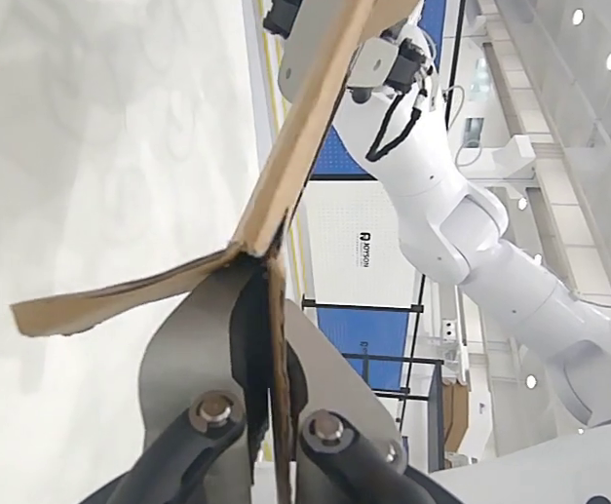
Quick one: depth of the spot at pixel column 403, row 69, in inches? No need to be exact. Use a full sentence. Seen from the camera, the spot at pixel column 403, row 69 lies at a depth of 10 inches.
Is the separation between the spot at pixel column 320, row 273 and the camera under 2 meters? no
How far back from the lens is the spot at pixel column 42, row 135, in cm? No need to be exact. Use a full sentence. Measured from the camera, the spot at pixel column 42, row 135 is 25 centimeters away.
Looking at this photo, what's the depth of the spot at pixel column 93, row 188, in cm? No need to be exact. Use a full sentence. In this image, the depth of the spot at pixel column 93, row 188 is roughly 30 centimeters.
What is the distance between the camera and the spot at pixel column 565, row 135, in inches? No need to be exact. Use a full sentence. The estimated depth of the spot at pixel column 565, row 135 from the camera is 224 inches.
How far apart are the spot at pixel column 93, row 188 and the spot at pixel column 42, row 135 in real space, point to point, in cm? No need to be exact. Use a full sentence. The direct distance between the spot at pixel column 93, row 188 and the spot at pixel column 42, row 135 works out to 6 centimeters.
